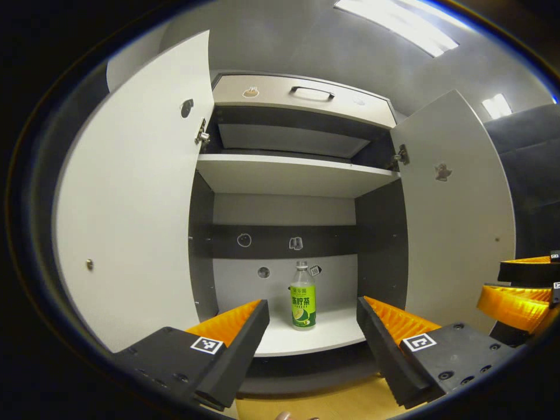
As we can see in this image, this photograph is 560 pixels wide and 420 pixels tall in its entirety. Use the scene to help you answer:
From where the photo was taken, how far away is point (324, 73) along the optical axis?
1.182 meters

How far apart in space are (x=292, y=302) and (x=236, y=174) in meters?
0.375

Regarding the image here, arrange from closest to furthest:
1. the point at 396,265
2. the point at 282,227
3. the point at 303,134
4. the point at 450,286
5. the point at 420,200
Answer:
the point at 450,286 < the point at 420,200 < the point at 396,265 < the point at 303,134 < the point at 282,227

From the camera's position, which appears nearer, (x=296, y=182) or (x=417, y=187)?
(x=417, y=187)

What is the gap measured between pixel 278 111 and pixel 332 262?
1.792 ft

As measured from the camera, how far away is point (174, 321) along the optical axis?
17.6cm

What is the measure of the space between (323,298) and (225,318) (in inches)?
21.50

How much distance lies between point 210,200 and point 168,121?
1.212 feet

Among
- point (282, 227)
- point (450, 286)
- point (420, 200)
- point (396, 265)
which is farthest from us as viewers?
point (282, 227)

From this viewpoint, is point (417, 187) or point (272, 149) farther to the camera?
point (272, 149)

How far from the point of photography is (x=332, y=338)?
13.30 inches

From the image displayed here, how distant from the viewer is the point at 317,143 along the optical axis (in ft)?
1.877

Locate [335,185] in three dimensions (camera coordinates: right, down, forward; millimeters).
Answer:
(156, -79, 512)

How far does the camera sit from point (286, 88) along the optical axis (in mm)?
396

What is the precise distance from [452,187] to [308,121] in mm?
393

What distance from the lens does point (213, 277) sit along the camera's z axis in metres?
0.519

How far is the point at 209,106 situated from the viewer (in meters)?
0.331

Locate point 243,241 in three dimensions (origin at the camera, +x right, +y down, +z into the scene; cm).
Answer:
(-11.5, 10.8, 56.4)

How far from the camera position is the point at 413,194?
1.132 feet

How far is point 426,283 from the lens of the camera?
279mm

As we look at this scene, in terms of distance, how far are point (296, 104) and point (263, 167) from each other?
0.198 metres

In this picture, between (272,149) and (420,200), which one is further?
(272,149)

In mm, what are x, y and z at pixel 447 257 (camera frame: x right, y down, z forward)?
(313, 105, 238)
